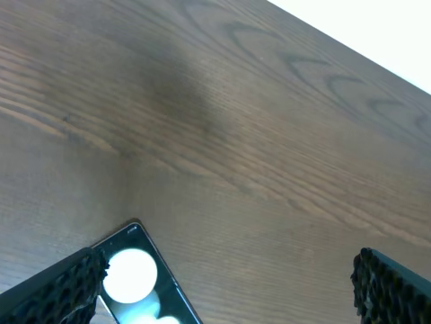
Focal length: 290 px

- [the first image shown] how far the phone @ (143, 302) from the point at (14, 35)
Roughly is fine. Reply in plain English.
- The vector from the phone @ (143, 302) to the point at (14, 35) has a length of 34 centimetres.
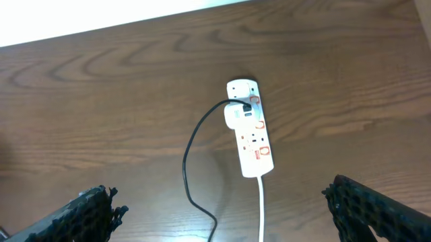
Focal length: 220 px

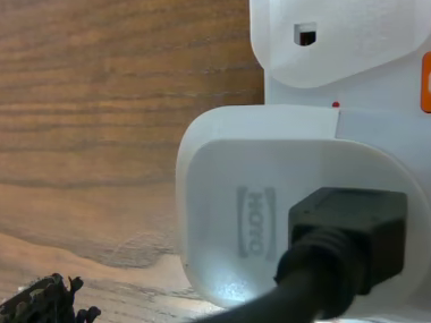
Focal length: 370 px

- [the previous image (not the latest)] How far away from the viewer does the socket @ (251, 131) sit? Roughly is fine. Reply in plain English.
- From the look of it, the socket @ (251, 131) is 45 centimetres from the camera.
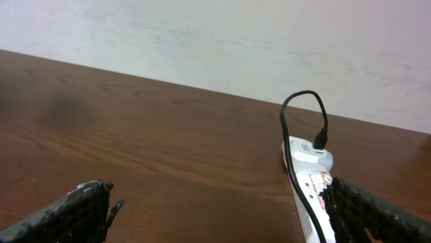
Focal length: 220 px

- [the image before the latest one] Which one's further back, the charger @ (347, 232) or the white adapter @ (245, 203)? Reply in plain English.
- Between the charger @ (347, 232) and the white adapter @ (245, 203), the more distant from the lens is the white adapter.
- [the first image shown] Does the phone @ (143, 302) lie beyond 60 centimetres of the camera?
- No
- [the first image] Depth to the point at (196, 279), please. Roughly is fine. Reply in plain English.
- The distance between the lens and the point at (196, 279) is 35 centimetres.
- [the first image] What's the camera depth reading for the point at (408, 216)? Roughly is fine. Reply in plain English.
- The camera sees the point at (408, 216) at a depth of 51 centimetres.
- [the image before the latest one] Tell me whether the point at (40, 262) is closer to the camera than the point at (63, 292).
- No
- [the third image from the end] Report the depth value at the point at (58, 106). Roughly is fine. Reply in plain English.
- The range from the camera to the point at (58, 106) is 54 centimetres.
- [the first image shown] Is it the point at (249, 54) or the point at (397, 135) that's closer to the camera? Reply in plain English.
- Looking at the point at (249, 54) and the point at (397, 135), what sits nearer the lens is the point at (249, 54).
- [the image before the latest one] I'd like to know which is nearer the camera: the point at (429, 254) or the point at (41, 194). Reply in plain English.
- In the comparison between the point at (429, 254) and the point at (41, 194), the closer to the camera is the point at (429, 254).
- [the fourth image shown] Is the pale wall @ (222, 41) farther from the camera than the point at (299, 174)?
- Yes
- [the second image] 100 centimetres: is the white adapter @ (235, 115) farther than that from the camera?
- No
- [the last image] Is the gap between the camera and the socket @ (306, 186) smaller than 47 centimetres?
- Yes
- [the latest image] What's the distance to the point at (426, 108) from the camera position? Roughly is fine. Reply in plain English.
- Relative to the camera, the point at (426, 108) sits at a depth of 56 centimetres.
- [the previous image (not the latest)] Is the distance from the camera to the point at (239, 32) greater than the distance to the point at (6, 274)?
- No
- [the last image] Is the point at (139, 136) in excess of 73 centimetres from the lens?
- No
